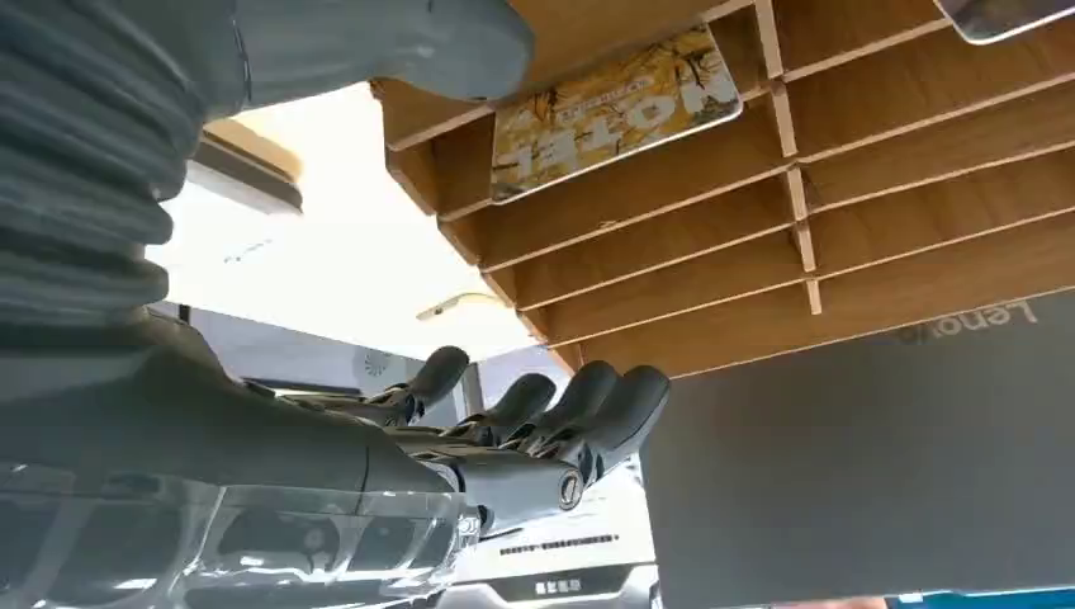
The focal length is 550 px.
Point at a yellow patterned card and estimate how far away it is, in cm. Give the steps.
Pixel: (615, 107)
Endpoints: (492, 155), (728, 67)
Apparent size = sqrt((728 - 492)^2 + (155 - 67)^2) = 252 px
Real size: about 5.4 cm
Depth = focal length * real size / apparent size = 550 * 5.4 / 252 = 11.8 cm
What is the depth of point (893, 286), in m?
0.199
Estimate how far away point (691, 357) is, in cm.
22.3
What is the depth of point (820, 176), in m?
0.169
